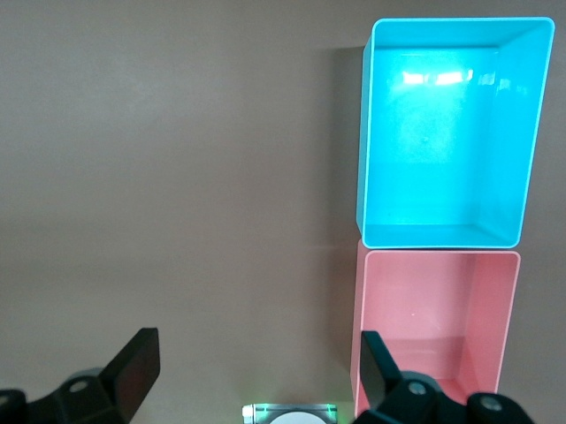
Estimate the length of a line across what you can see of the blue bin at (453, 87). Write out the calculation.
Physical size ~ 32.0 cm
Edge pixels: (449, 246), (459, 19)
Apparent size = sqrt((459 - 449)**2 + (246 - 19)**2) = 227 px
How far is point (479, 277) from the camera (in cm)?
61.7
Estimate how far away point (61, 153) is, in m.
0.592
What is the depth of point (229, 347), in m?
0.680
